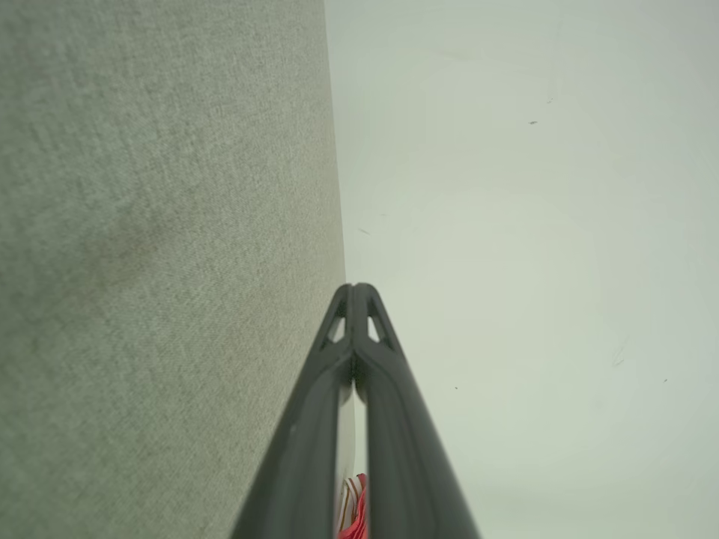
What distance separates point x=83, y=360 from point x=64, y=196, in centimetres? 4.1 centimetres.
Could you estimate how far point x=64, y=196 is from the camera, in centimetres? 8.0 centimetres.
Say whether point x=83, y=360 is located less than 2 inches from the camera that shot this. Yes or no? No.
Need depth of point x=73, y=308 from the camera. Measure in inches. 3.3 inches.
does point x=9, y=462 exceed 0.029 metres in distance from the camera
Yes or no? Yes.
